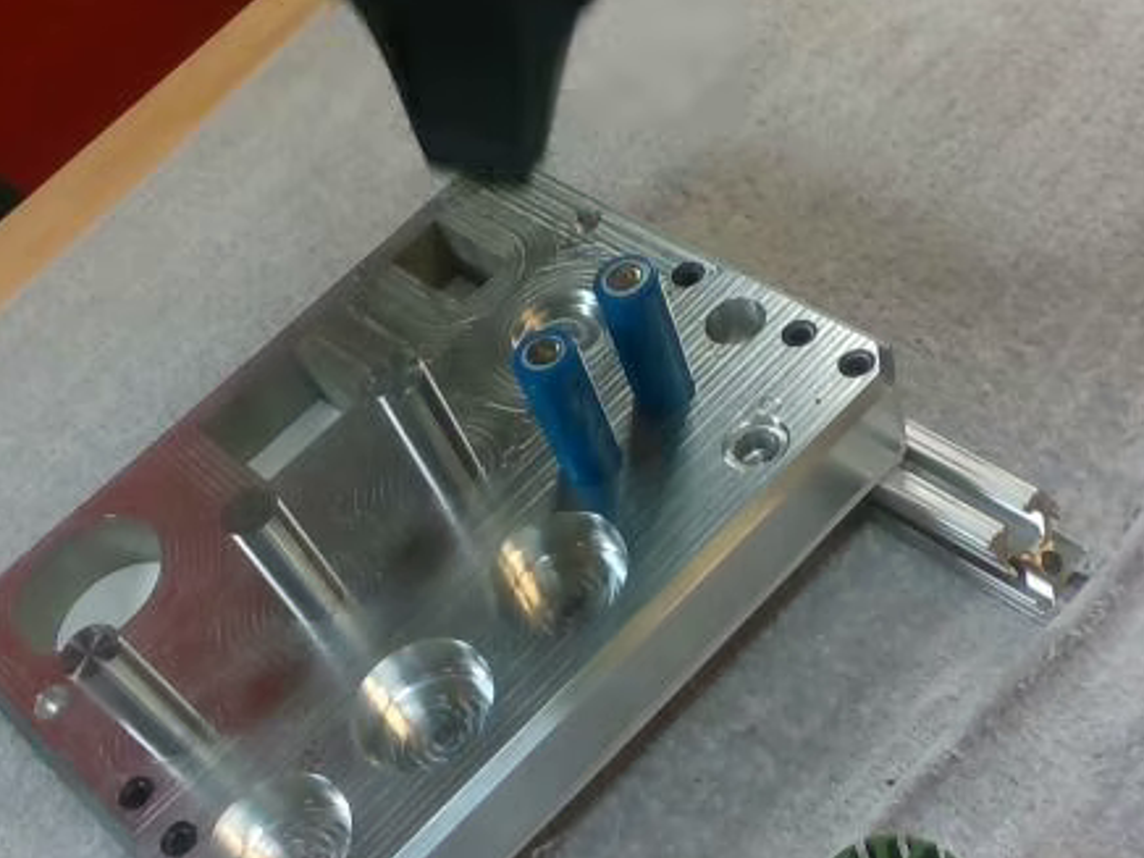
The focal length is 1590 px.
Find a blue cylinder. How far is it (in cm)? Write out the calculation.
Position in the image: (638, 318)
Edge pixels: (617, 257), (671, 419)
Span in the image = sqrt((671 - 617)^2 + (419 - 257)^2) = 171 px
True span: about 4.8 cm
Depth = focal length * true span / span in the image = 1590 * 4.8 / 171 = 44.6 cm
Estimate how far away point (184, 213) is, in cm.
63.3
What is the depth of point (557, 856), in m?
0.435
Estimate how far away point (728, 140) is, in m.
0.572
